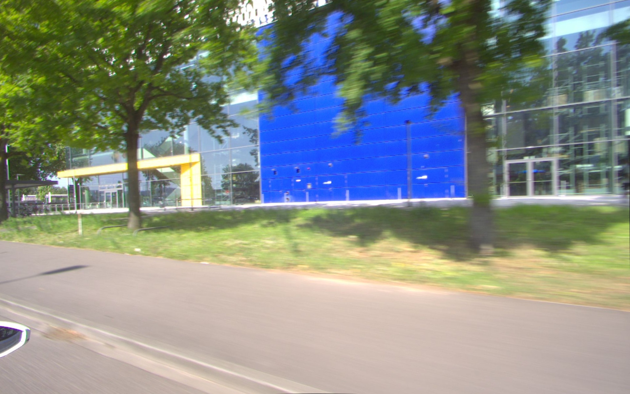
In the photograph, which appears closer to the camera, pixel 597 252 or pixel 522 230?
pixel 597 252

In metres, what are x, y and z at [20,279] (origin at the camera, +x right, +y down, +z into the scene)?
(-5.51, 1.38, 6.03)

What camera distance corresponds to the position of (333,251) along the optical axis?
750 centimetres

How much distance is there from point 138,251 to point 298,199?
19.3m

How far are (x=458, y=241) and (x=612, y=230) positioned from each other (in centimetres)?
343

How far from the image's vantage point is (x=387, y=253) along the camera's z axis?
728 cm

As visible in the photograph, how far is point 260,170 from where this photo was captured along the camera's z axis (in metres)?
29.0

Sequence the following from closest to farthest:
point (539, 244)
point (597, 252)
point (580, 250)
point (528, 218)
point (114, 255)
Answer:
point (597, 252) → point (580, 250) → point (539, 244) → point (114, 255) → point (528, 218)

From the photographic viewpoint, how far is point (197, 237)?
397 inches

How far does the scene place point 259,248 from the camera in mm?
8191

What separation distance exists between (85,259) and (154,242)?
2220 millimetres

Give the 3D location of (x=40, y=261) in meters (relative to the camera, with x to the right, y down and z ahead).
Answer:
(-6.57, 1.35, 7.70)

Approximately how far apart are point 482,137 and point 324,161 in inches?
781

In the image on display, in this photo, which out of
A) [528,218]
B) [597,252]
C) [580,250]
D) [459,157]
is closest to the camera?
[597,252]

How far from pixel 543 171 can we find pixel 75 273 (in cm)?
2298

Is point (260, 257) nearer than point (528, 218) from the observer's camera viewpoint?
Yes

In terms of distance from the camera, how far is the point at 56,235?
12703 millimetres

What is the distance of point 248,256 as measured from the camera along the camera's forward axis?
6.68 meters

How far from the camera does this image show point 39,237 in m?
11.7

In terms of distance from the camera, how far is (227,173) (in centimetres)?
3085

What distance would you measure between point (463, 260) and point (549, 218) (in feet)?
15.9

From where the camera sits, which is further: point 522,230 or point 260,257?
point 522,230

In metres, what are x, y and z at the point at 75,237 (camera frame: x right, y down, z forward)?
(-8.40, 1.17, 11.27)
